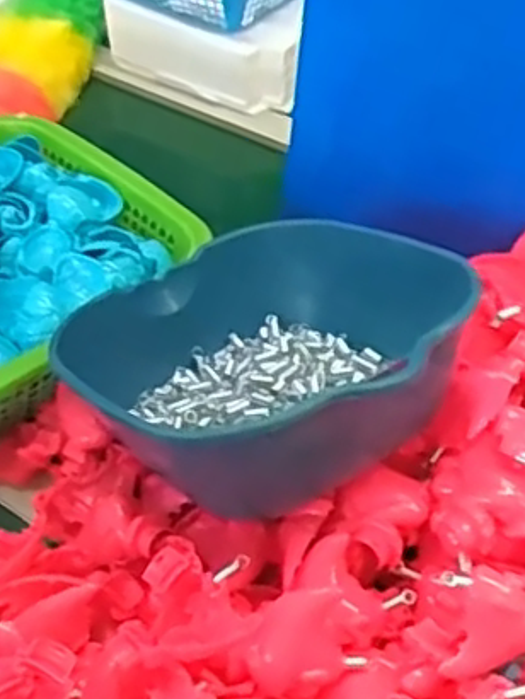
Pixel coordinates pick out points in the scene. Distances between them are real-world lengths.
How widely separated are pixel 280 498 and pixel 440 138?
0.29 metres

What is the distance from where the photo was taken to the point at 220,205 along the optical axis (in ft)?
3.44

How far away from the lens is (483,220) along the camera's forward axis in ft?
2.21

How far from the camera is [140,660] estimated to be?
18.31 inches

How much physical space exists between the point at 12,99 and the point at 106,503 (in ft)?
1.67

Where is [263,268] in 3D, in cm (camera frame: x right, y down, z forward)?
(-0.1, -5.2, 62.6)

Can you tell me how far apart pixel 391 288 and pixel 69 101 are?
1.687ft

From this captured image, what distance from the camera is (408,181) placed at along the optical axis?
0.69m

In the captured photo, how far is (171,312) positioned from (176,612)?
0.20 metres

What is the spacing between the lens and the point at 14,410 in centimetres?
61.2

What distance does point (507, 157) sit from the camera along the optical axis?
65.4 cm

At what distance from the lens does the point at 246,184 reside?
1.08m

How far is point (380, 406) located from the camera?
0.51 metres

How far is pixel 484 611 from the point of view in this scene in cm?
47.3

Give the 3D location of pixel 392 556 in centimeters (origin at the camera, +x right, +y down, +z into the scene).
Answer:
(6.9, 11.3, 51.9)

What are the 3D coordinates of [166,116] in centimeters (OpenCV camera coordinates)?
(-10.9, -25.4, 105.8)
